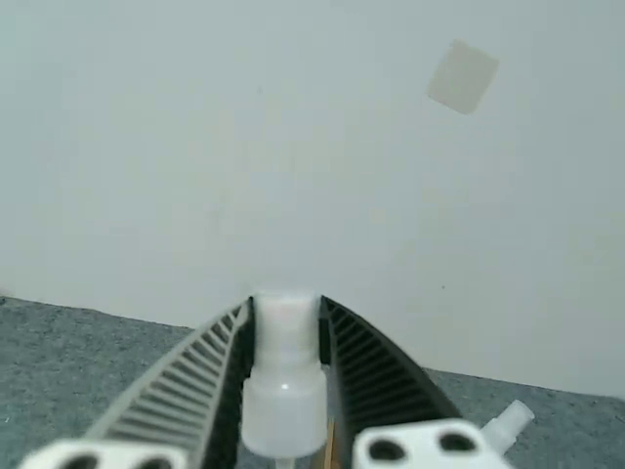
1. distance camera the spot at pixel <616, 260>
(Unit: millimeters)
~539 mm
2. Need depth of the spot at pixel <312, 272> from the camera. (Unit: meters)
~0.491 m
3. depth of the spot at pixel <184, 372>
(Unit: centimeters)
~9.4 cm
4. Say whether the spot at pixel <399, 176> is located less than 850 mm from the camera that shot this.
Yes
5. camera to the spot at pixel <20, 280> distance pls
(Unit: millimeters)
~457 mm
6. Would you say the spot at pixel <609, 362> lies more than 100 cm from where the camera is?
No
